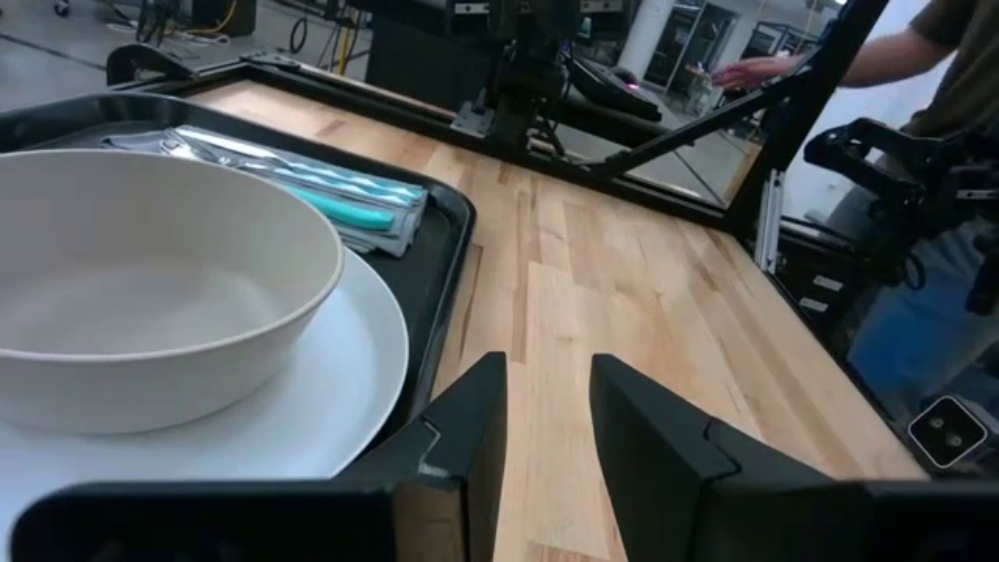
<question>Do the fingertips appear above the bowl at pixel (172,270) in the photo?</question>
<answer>no</answer>
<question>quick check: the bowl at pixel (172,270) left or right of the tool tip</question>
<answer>left</answer>
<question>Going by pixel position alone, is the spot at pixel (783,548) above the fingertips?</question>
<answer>no</answer>
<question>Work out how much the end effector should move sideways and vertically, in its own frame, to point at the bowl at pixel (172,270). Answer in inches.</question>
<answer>8.0 to the left, 1.4 down</answer>
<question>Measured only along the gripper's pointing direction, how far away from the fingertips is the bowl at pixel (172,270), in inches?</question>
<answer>7.1</answer>
